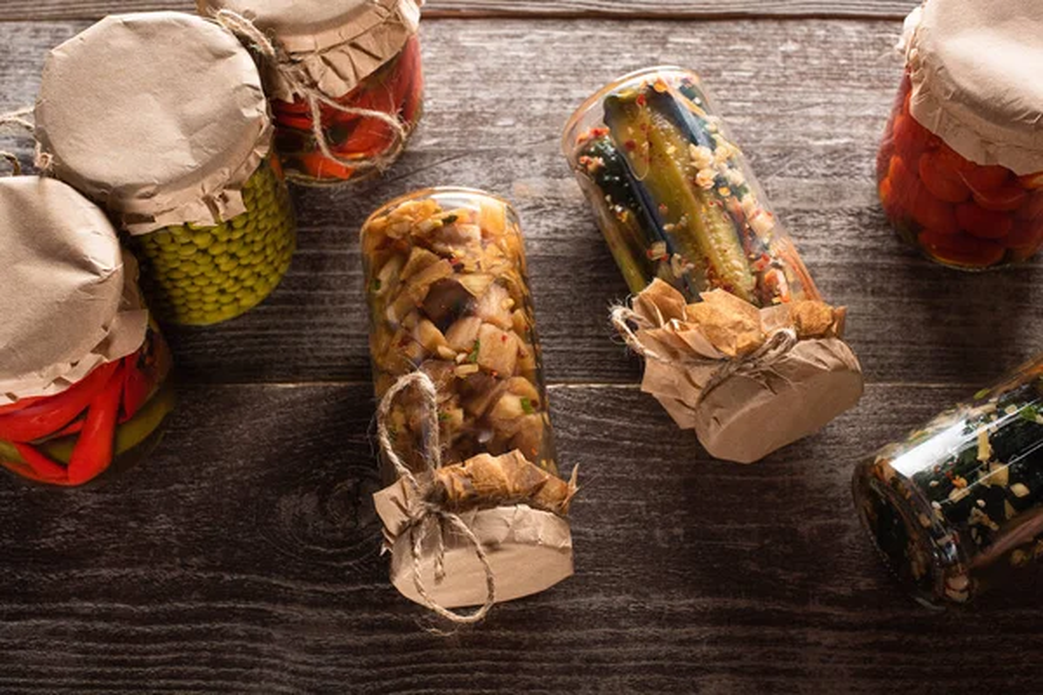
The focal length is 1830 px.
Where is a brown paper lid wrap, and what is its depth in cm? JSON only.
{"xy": [743, 367], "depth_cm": 69.7}
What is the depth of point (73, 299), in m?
0.652
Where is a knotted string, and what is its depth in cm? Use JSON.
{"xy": [425, 503], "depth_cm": 67.6}
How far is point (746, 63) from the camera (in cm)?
83.0
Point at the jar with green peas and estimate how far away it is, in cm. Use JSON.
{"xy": [172, 158], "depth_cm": 66.9}
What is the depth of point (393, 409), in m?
0.710
